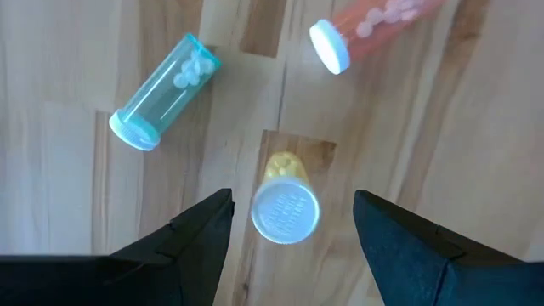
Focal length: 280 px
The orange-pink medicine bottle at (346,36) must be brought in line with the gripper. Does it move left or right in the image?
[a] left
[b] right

a

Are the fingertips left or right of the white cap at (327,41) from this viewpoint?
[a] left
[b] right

a

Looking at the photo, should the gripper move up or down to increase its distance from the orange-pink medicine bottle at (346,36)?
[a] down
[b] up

a

